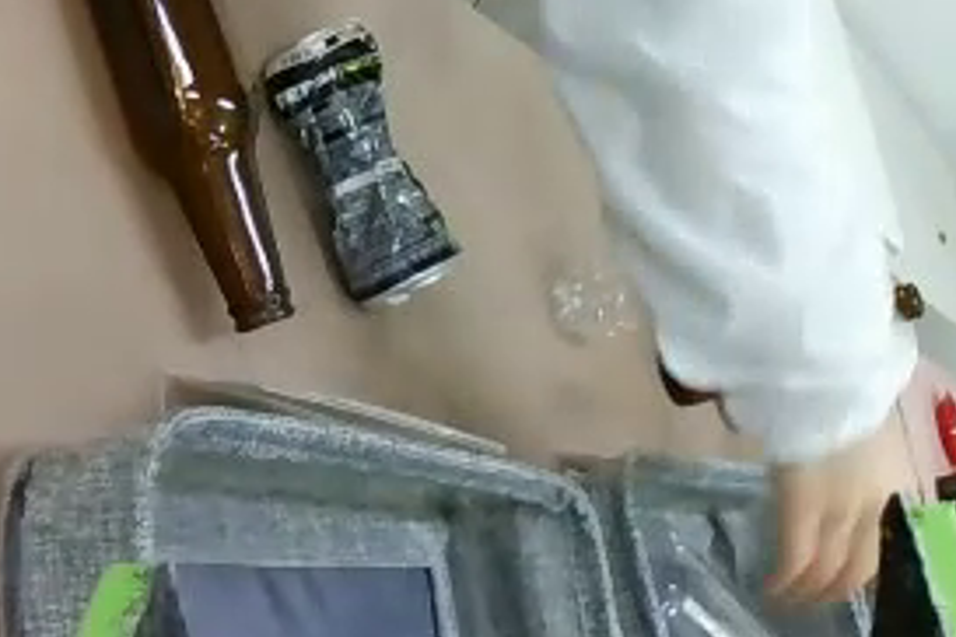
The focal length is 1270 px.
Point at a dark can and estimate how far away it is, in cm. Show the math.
Pixel: (358, 169)
Edges: (308, 40), (410, 293)
Size in pixels = √((410 - 308)² + (293 - 40)²) = 273 px
True size ≈ 12.7 cm
Distance from the camera = focal length · true size / size in pixels = 1270 · 12.7 / 273 = 59.1 cm
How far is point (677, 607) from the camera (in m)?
0.703
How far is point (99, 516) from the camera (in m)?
0.362
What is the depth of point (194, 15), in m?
0.502
